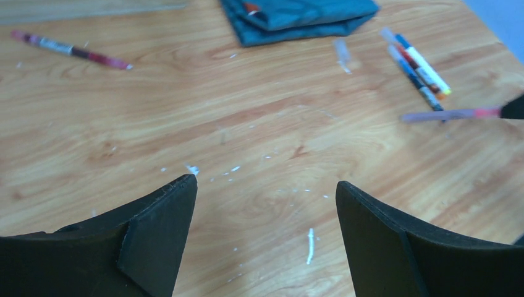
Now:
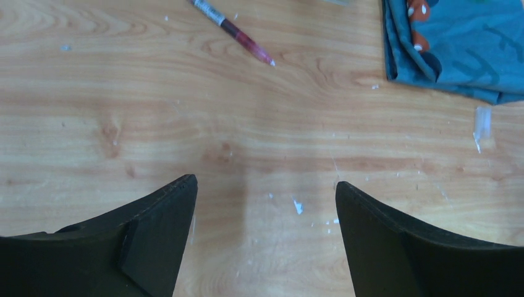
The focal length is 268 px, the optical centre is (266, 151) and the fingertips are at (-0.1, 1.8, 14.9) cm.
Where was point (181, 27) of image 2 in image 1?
[36, 67]
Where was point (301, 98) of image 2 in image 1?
[167, 85]
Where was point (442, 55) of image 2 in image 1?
[267, 8]
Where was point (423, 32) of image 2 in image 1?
[251, 1]
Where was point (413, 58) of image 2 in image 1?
[250, 21]
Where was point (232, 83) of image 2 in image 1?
[98, 94]
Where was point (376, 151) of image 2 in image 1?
[252, 103]
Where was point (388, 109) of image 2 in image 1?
[252, 68]
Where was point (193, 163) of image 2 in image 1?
[78, 168]
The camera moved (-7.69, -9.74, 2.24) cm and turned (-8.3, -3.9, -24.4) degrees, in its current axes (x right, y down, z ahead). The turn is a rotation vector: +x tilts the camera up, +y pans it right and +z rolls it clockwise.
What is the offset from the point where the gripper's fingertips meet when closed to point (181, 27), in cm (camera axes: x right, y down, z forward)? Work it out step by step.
Match in image 1: (36, 67)
Lens distortion: small
Corrected for the turn = (36, 67) rotated by (8.3, 3.9, 24.4) degrees = (112, -60)
Parallax in y = -60 - 27 = -87 px
Pixels from centre = -60 - 151 = -211 px
Depth = (focal length · move down - pixels from centre · move ahead) / parallax = (268 · (-9.74) - (-211) · 2.24) / (-87) = (-2610.32 - (-472.64)) / (-87) = -2137.68 / (-87) = 24.6 cm
Right of the camera ≈ -8.0 cm
Down from the camera ≈ -11.4 cm
From the fingertips = (right, down, depth) - fingertips = (-8.0, -11.4, 24.6) - (-0.1, 1.8, 14.9) = (-7.9, -13.2, 9.7) cm
Between the fingers? no
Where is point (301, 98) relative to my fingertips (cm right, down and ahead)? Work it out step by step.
Match in image 1: (167, 85)
Lens distortion: small
Corrected for the turn = (167, 85) rotated by (8.3, 3.9, 24.4) degrees = (227, 11)
Parallax in y = 11 - 98 = -87 px
Pixels from centre = 11 - 151 = -140 px
Depth = (focal length · move down - pixels from centre · move ahead) / parallax = (268 · (-9.74) - (-140) · 2.24) / (-87) = (-2610.32 - (-313.6)) / (-87) = -2296.72 / (-87) = 26.4 cm
Right of the camera = (x - centre x) · depth / focal length = (301 - 266) · 26.4 / 268 = 3.4 cm
Down from the camera = (y - centre y) · depth / focal length = (98 - 151) · 26.4 / 268 = -5.2 cm
From the fingertips = (right, down, depth) - fingertips = (3.4, -5.2, 26.4) - (-0.1, 1.8, 14.9) = (3.5, -7.0, 11.5) cm
Between the fingers? no
